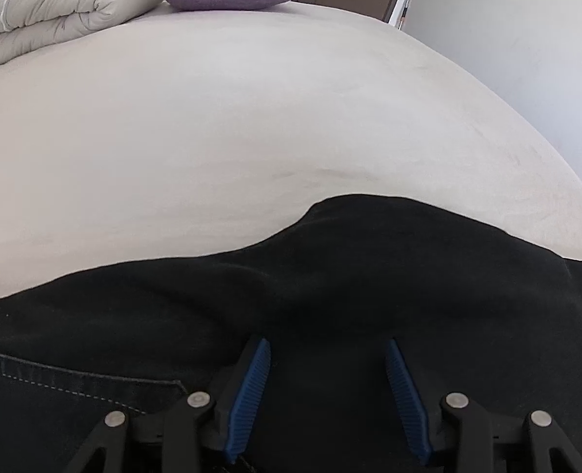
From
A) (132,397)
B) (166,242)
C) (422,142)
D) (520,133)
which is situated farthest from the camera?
(520,133)

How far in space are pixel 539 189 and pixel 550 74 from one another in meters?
1.300

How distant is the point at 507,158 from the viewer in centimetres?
30.3

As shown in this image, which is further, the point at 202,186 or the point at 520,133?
the point at 520,133

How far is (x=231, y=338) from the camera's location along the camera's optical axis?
0.113 metres

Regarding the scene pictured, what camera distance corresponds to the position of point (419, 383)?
0.073 meters

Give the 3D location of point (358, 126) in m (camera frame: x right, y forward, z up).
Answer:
(0.062, 0.271, 0.107)

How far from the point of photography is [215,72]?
0.319m

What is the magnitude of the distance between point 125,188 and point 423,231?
190mm

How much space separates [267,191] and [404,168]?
12.0 centimetres

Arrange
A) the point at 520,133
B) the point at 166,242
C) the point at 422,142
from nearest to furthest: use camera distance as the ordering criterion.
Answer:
the point at 166,242 → the point at 422,142 → the point at 520,133

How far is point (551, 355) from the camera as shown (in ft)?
0.373

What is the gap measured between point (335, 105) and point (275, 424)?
0.292 m

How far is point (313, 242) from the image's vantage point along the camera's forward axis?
14.2cm

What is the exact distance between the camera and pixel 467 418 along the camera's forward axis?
0.180 feet

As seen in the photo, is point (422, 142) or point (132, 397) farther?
point (422, 142)

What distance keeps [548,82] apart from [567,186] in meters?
1.180

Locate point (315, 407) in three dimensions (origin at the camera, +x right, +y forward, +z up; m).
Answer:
(0.008, 0.099, -0.064)

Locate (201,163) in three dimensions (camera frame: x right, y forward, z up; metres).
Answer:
(-0.065, 0.206, 0.053)

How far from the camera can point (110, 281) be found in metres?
0.120

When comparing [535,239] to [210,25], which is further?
[210,25]

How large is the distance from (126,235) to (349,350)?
0.138 meters

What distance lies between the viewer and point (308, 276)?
0.429 feet
